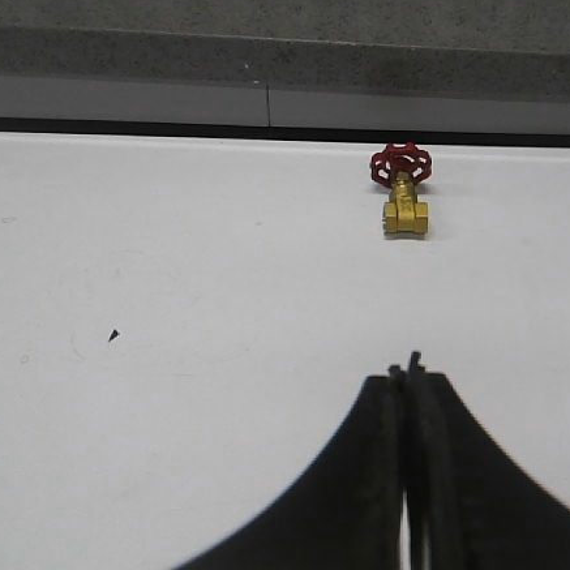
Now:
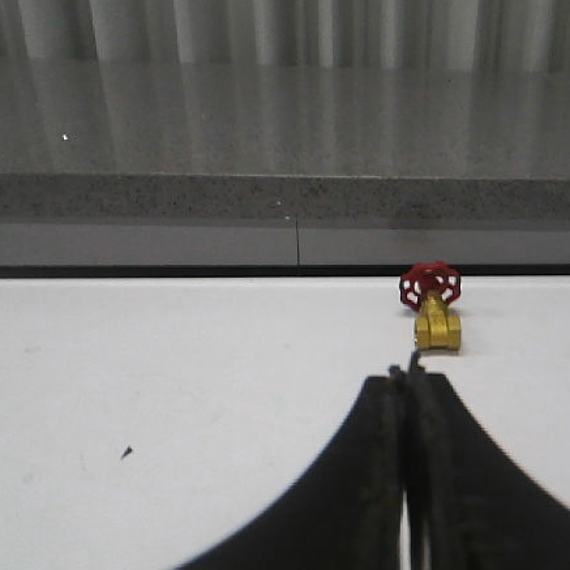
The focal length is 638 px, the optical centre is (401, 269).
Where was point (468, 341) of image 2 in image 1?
[435, 223]
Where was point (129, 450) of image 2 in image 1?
[116, 333]
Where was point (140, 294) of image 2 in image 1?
[109, 156]
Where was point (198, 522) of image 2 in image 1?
[183, 406]
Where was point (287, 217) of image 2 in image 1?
[256, 81]
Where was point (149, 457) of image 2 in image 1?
[135, 340]
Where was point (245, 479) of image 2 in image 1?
[223, 365]
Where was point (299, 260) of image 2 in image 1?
[269, 121]
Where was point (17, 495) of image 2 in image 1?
[17, 376]
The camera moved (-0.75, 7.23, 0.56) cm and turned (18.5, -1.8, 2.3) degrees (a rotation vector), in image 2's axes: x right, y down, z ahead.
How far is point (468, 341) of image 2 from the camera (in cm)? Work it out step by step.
Same point in image 1: (435, 223)
Lens distortion: small
Without the rotation = (435, 223) rotated by (-18.5, 1.8, -2.3) degrees = (459, 431)
Shift in y = 431 - 341 = 90 px
Pixels from centre = 431 - 269 = 162 px
Depth = (focal length * move down - pixels from centre * move ahead) / shift = (638 * 7.23 - 162 * 0.56) / 90 = (4612.74 - 90.72) / 90 = 4522.02 / 90 = 50.2 cm
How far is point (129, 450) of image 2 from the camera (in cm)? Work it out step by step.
Same point in image 1: (116, 333)
Lens distortion: small
Without the rotation = (116, 333) rotated by (-18.5, 1.8, -2.3) degrees = (122, 566)
Shift in y = 566 - 450 = 116 px
Pixels from centre = 566 - 269 = 297 px
Depth = (focal length * move down - pixels from centre * move ahead) / shift = (638 * 7.23 - 297 * 0.56) / 116 = (4612.74 - 166.32) / 116 = 4446.42 / 116 = 38.3 cm
